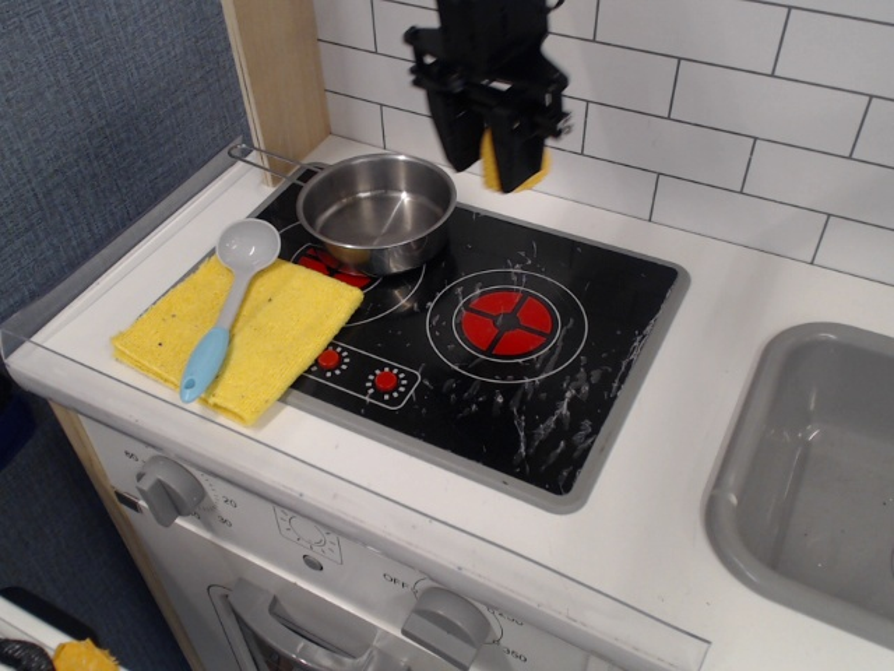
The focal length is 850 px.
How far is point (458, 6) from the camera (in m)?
0.374
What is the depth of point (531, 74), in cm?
38.1
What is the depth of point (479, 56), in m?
0.385
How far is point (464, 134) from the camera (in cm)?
44.5
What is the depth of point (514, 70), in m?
0.386
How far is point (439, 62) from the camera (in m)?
0.427
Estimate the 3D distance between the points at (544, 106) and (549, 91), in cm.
2.1
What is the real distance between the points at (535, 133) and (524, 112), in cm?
1.6
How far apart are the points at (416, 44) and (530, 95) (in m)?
0.070
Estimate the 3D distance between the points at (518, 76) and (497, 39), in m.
0.020
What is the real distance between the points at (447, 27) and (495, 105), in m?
0.043
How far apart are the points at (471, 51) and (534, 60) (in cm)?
2.9
